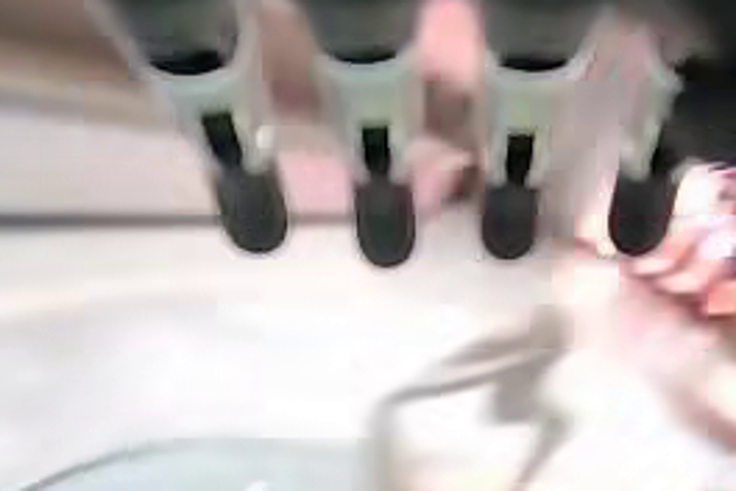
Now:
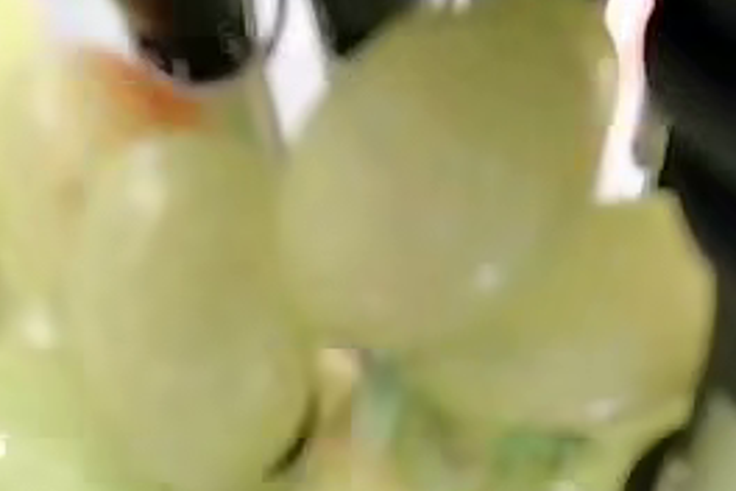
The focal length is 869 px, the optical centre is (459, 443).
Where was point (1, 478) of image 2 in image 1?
out of view
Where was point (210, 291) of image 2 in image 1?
out of view
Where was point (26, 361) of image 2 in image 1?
out of view
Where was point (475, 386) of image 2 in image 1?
out of view
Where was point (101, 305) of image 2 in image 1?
out of view
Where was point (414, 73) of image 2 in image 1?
out of view
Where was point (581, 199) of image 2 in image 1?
out of view
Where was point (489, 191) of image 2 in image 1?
out of view
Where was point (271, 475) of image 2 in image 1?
out of view
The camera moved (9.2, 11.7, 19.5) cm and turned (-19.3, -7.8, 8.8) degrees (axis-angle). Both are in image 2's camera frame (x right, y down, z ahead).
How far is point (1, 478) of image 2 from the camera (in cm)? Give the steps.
In image 1: out of view, so can't triangulate
Depth ≈ 9.0 cm
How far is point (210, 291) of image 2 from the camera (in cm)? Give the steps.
In image 1: out of view, so can't triangulate
Depth ≈ 8.1 cm
